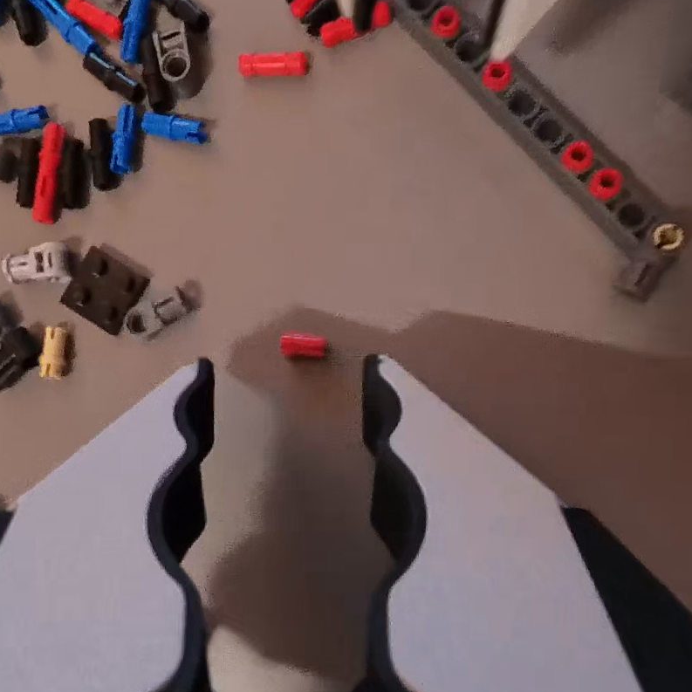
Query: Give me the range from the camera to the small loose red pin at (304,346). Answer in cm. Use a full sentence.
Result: Along the camera's viewing axis, the small loose red pin at (304,346) is 15.5 centimeters out.
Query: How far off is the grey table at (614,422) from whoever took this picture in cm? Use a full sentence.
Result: Seen from the camera, the grey table at (614,422) lies at a depth of 15.1 centimeters.
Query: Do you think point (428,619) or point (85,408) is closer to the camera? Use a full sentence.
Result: Point (428,619) and point (85,408) differ in depth, and the closer of them is point (428,619).
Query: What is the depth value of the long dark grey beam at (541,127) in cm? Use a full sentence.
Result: The camera's distance to the long dark grey beam at (541,127) comes out to 15.9 centimeters.
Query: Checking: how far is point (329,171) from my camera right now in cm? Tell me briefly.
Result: Point (329,171) lies at roughly 16.7 centimeters from the camera.
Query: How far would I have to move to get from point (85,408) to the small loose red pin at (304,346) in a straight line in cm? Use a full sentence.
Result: Between point (85,408) and the small loose red pin at (304,346), the distance is 5.6 centimeters.
